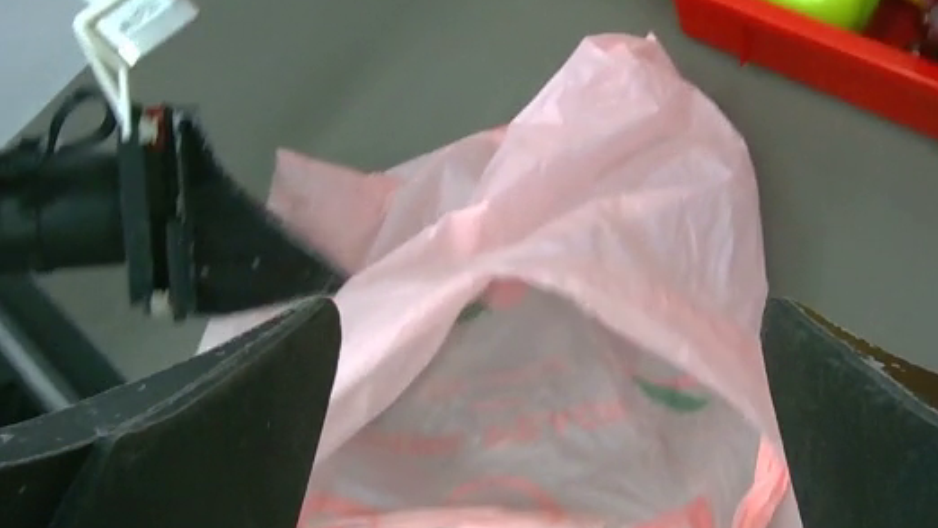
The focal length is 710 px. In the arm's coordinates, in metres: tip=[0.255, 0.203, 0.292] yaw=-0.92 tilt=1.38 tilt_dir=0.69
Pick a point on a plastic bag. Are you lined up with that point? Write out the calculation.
Plastic bag: at (550, 376)
Where the gripper would land, going straight down: (661, 488)
Gap right in the image ≈ -0.063 m
Gap up in the image ≈ 0.067 m
Image right, in the arm's axes = (cos(yaw), sin(yaw)) = (cos(-0.92), sin(-0.92)) = (0.606, -0.796)
Image up, in the arm's axes = (-sin(yaw), cos(yaw)) = (0.796, 0.606)
Move = gap right · image right + gap up · image up = -0.063 · (0.606, -0.796) + 0.067 · (0.796, 0.606) = (0.015, 0.091) m
New position = tip + move = (0.255, 0.203) + (0.015, 0.091) = (0.270, 0.294) m
Length of the move = √(0.015² + 0.091²) = 0.092 m
Lined up (within 0.02 m)? 0.092 ≥ 0.02, so no
